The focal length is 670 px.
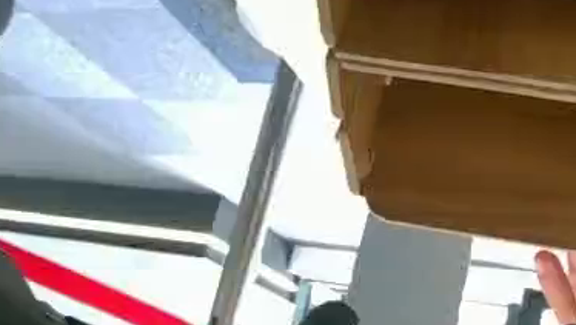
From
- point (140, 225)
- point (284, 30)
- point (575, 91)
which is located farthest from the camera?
point (140, 225)

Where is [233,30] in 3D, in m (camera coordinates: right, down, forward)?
(-0.135, -0.356, 1.918)

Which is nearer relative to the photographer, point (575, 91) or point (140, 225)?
point (575, 91)

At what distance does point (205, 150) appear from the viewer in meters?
2.919

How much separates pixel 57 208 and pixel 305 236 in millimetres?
1365

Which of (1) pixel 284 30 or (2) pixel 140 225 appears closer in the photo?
(1) pixel 284 30

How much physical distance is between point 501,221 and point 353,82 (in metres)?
0.064

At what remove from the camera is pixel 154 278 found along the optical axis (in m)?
3.589

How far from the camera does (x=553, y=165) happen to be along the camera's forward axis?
8.26 inches

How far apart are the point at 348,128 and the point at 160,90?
231.1cm

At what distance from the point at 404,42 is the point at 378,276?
0.998 metres

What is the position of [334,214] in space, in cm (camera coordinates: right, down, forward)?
(23.2, 25.1, 318.5)

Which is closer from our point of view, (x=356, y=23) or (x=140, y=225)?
(x=356, y=23)

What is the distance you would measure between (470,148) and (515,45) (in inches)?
2.06

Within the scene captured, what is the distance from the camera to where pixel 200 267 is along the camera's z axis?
11.367 ft

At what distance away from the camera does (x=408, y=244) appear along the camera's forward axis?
3.796 ft

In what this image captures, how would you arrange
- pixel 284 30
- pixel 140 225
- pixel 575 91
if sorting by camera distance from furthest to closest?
pixel 140 225, pixel 284 30, pixel 575 91

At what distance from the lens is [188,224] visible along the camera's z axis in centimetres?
353.5

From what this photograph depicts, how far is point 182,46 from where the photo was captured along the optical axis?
211.7 cm

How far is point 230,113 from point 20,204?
2.094m

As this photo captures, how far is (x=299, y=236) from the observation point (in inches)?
147.04

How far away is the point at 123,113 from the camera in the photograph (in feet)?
9.145

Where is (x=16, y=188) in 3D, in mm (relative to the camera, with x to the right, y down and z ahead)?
(-1499, 165, 4143)
